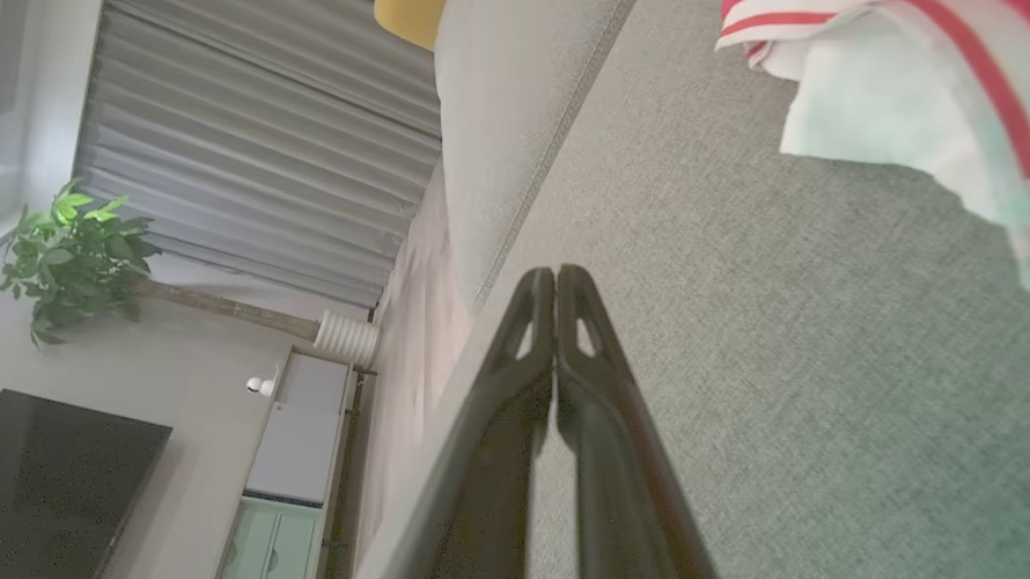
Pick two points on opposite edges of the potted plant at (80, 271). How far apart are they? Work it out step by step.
Real span ≈ 66.1 cm
Edge pixels: (56, 194), (94, 316)
Span in pixels = √((94 − 56)² + (316 − 194)²) = 128 px
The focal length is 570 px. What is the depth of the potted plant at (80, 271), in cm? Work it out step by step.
Distance from the camera = focal length × real span / span in pixels = 570 × 66.1 / 128 = 294.4 cm
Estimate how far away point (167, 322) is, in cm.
313.7
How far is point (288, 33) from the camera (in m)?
3.263
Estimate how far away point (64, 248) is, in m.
2.775
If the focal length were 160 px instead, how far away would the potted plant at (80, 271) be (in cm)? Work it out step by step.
Distance from the camera = focal length × real span / span in pixels = 160 × 66.1 / 128 = 82.6 cm
